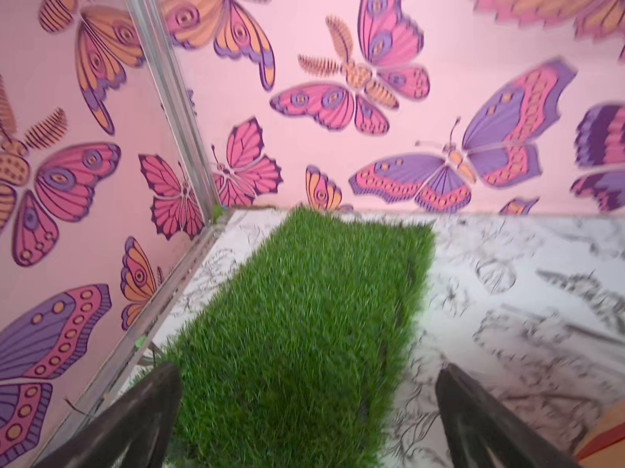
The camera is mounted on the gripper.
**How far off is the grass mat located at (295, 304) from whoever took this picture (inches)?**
about 11.8 in

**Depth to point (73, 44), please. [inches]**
about 12.3 in

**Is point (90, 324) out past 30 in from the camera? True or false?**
false

